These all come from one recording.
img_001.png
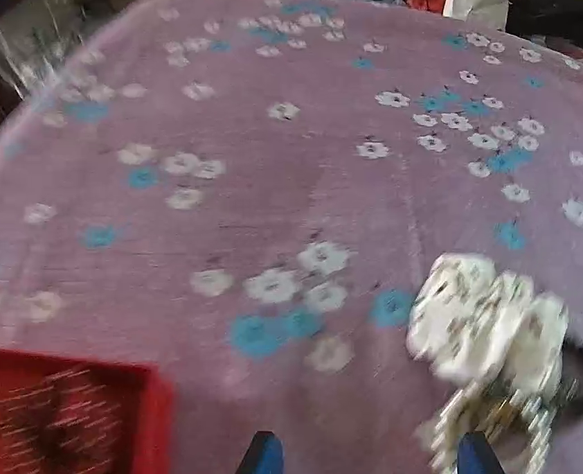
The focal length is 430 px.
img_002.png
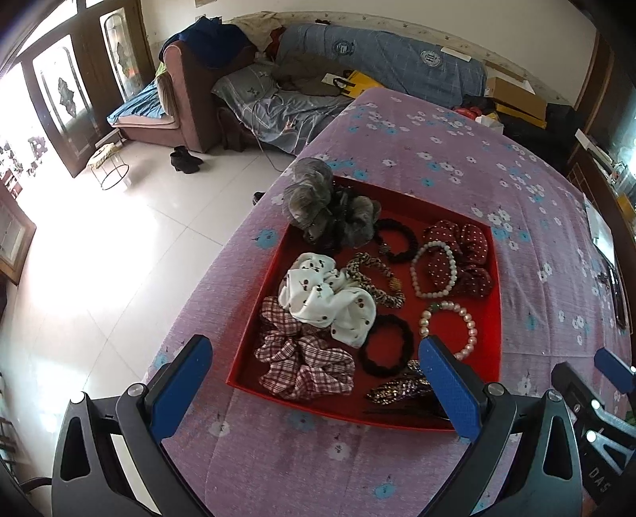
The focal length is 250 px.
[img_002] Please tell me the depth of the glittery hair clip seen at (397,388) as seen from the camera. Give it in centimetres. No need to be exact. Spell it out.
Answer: seventeen centimetres
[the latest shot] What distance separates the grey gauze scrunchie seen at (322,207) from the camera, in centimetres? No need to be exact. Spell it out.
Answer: twenty-one centimetres
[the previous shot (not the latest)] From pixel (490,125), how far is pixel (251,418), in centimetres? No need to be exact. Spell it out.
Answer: thirty centimetres
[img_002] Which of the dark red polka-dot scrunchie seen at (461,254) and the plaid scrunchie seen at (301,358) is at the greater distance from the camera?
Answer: the dark red polka-dot scrunchie
